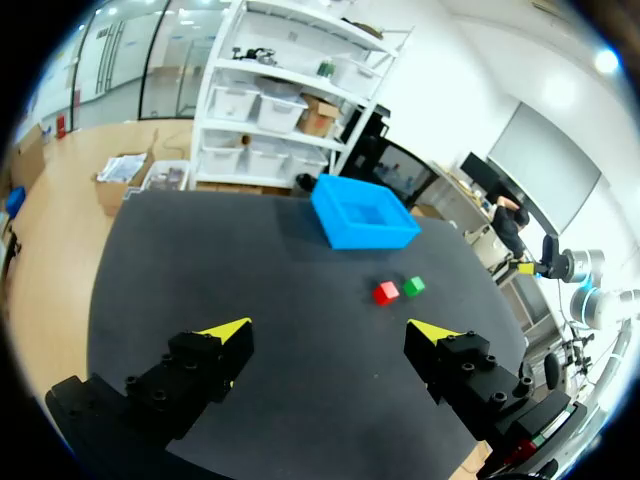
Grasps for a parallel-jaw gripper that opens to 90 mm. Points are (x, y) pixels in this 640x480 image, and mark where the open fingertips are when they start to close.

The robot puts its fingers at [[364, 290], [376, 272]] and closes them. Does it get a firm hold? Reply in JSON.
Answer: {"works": false, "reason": "misses"}

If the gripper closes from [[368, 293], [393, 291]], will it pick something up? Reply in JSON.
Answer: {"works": true}

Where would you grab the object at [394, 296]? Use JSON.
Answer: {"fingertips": [[373, 287], [386, 307]]}

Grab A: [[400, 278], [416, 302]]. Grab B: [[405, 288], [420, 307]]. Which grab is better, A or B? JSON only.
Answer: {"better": "A", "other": "finger_hits_object"}

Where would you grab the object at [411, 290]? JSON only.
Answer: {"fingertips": [[402, 280], [417, 298]]}

